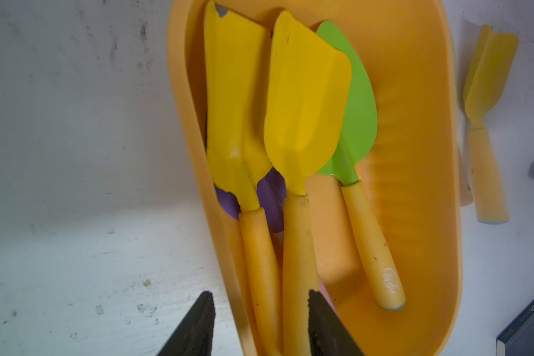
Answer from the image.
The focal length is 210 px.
Operator: From the fingertips, how far forward (along the gripper axis) is the broader yellow shovel near 308,93?
Robot: 8.2 cm
Operator: Do you need to move left to be aligned with the narrow yellow shovel near 235,93? Answer yes or no.
Robot: yes
Operator: gripper axis vs the bright green pointed shovel near 360,120: inside 5 cm? Answer yes or no.
Robot: no
Operator: Please state the horizontal and vertical adjustment that aligns the gripper's axis with the broader yellow shovel near 308,93.
Robot: 2.7 cm right and 7.4 cm up
Operator: Along the gripper's own up/down axis, how far is the narrow yellow shovel near 235,93 from the gripper's pointing line?
Robot: 7.6 cm up
Operator: What's the vertical misalignment between the gripper heading and the purple blade near 272,198, seen in the wrist cam?
Robot: 1.5 cm up
Operator: If I wanted my jaws lined up with the purple blade near 272,198, how far would I slide sideways?
Robot: 0.4 cm right
